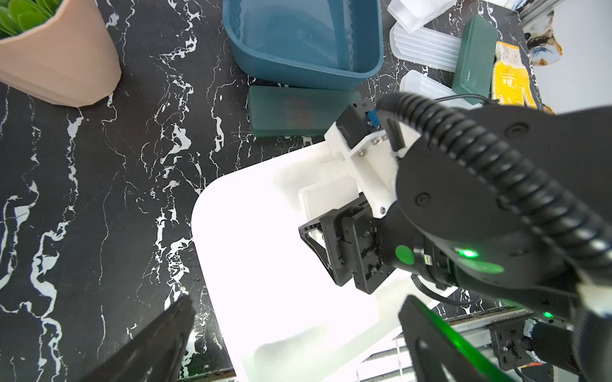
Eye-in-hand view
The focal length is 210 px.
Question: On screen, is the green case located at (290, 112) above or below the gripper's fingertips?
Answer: above

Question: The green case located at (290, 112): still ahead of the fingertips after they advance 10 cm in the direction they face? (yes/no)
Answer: yes

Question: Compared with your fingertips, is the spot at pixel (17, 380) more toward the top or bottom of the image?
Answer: bottom

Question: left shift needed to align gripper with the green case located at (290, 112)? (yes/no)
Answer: yes

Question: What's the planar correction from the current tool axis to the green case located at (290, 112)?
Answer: left by 1.4 cm, up by 3.4 cm

